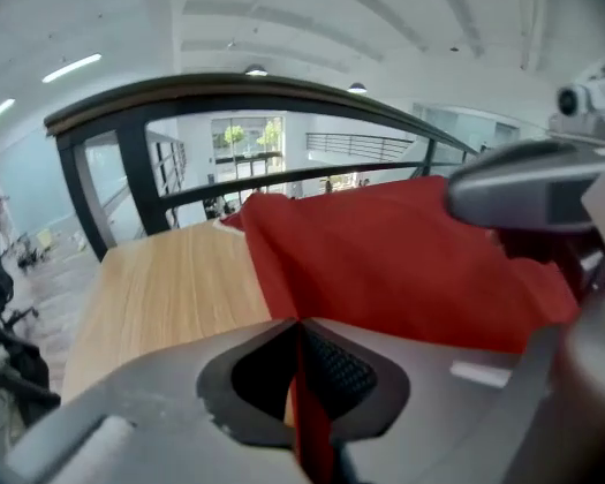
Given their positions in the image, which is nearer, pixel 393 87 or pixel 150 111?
pixel 150 111

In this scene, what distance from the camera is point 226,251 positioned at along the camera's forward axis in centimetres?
22.4

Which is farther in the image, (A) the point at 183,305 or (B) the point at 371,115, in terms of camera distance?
(B) the point at 371,115

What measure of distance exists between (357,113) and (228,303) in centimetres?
55.4

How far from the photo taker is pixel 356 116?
424 millimetres

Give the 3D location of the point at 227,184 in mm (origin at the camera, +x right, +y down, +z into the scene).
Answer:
(-177, -135, 378)

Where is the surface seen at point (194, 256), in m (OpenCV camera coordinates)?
(-0.146, 0.021, 0.212)

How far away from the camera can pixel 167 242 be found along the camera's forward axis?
230 mm

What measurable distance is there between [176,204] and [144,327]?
0.276 m

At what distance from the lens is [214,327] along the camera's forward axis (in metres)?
0.140

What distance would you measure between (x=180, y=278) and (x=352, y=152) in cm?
748.5

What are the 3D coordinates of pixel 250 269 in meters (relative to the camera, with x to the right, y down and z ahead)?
(-0.062, 0.033, 0.205)

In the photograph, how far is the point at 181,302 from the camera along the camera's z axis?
15.6 centimetres

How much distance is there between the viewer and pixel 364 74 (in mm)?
4236

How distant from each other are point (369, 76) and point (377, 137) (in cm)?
217.0

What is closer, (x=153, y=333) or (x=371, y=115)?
(x=153, y=333)

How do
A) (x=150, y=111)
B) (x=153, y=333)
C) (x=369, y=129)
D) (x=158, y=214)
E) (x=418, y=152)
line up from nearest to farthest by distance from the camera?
(x=153, y=333), (x=150, y=111), (x=158, y=214), (x=418, y=152), (x=369, y=129)

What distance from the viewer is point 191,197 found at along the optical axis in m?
0.330

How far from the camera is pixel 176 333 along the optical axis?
0.422ft

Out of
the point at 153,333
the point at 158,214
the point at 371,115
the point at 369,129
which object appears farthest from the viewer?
the point at 369,129

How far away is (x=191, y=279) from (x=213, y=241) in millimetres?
74

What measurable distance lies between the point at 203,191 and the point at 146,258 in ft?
0.657

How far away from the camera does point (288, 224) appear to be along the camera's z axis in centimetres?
26.5
